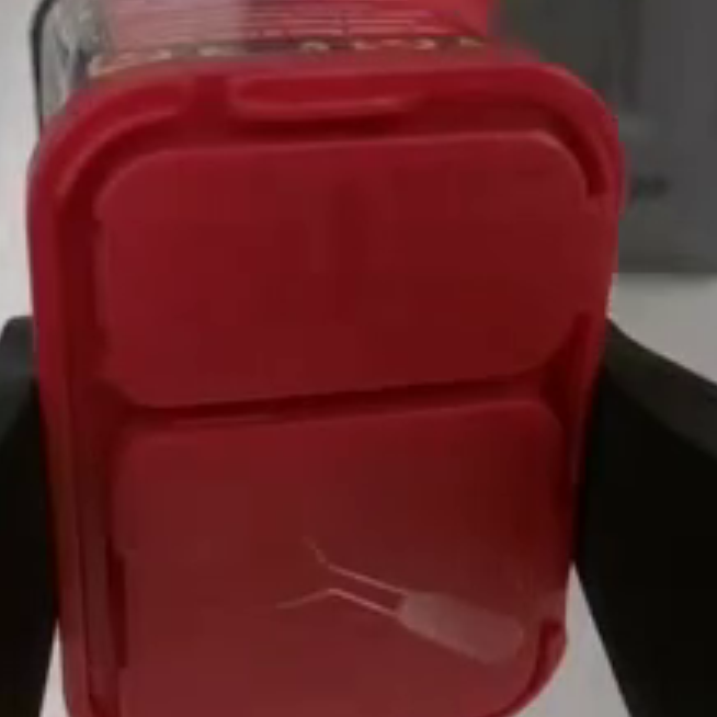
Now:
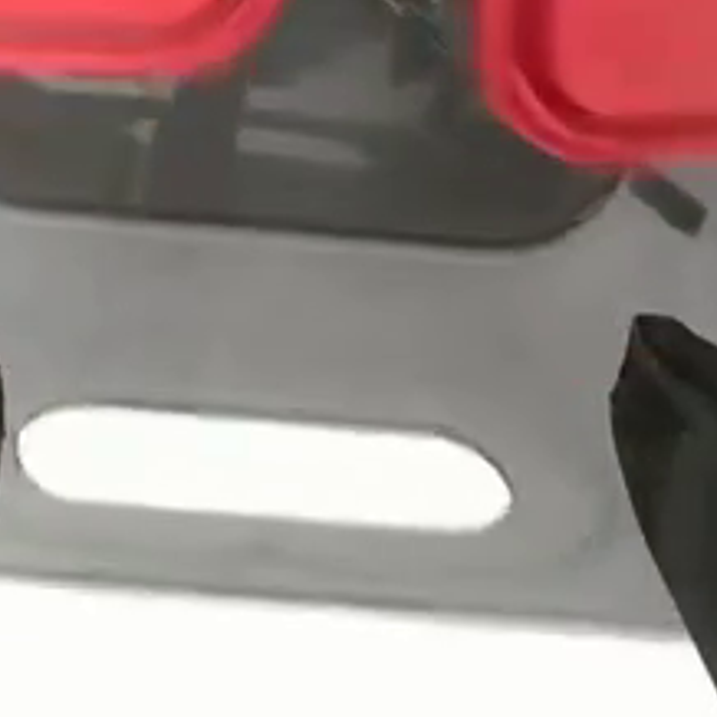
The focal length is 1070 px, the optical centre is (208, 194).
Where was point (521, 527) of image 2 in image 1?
hidden
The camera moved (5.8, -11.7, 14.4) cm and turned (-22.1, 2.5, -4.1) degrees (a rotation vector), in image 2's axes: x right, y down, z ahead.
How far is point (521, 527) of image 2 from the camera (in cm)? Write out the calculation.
Same point in image 1: hidden, so can't triangulate
Estimated depth ≈ 19.8 cm
